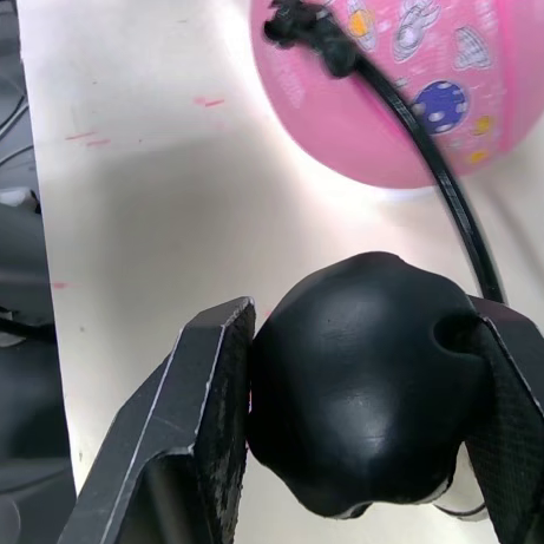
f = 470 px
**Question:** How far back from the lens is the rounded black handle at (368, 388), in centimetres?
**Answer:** 7.2 cm.

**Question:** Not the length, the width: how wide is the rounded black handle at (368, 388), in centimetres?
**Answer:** 4.1 cm.

